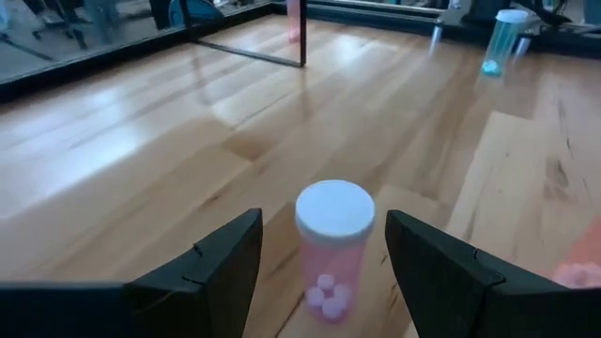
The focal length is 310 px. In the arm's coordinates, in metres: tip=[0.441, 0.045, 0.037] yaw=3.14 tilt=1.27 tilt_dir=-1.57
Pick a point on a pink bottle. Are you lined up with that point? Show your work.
Pink bottle: pixel (333, 248)
Spot straight below the gripper: (330, 224)
Error right in the image ~ 0.000 m
Error up in the image ~ -0.016 m
Image right, in the arm's axes = (cos(yaw), sin(yaw)) = (cos(3.14), sin(3.14)) = (-1.000, 0.002)
Image up, in the arm's axes = (-sin(yaw), cos(yaw)) = (-0.002, -1.000)
Move = error right * image right + error up * image up = 0.000 * (-1.000, 0.002) + (-0.016) * (-0.002, -1.000) = (0.000, 0.016) m
Goal = tip + move = (0.441, 0.045) + (0.000, 0.016) = (0.441, 0.061) m
Length of the move = sqrt(0.000**2 + 0.016**2) = 0.016 m
Lined up (within 0.02 m)? 0.016 < 0.02, so yes
